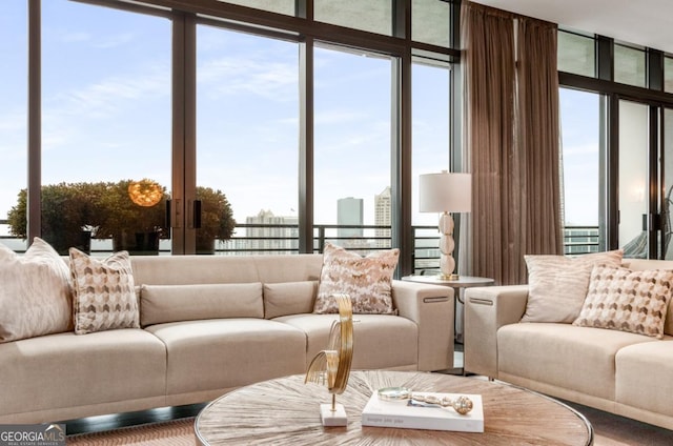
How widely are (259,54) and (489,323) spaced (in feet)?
10.4

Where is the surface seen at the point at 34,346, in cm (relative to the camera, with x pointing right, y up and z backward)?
(-133, -54, -268)

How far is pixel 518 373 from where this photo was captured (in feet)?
11.2

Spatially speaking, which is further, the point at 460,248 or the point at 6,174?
the point at 460,248

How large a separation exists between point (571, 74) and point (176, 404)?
195 inches

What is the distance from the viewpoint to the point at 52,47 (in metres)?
4.12

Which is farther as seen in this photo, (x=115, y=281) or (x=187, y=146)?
(x=187, y=146)

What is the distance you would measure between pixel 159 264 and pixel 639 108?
220 inches

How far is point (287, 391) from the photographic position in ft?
7.02

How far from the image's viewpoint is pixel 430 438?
5.65 ft

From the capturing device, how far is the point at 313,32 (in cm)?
460

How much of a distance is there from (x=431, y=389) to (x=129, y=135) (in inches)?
127

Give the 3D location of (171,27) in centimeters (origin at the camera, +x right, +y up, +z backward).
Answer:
(-112, 132, -413)

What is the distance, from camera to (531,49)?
5.52 m

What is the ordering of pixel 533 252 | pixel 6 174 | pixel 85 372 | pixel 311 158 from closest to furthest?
pixel 85 372 → pixel 6 174 → pixel 311 158 → pixel 533 252

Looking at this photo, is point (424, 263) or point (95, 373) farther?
point (424, 263)

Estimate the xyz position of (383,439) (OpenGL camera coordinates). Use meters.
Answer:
(0.13, -0.60, -1.70)

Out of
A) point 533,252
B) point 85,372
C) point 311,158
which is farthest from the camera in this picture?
point 533,252

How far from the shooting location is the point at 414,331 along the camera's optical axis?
362 centimetres

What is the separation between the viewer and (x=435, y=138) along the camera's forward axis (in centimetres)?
557

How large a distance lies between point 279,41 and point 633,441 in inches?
138

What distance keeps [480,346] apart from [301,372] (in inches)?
45.5

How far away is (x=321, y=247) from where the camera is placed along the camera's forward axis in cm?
620
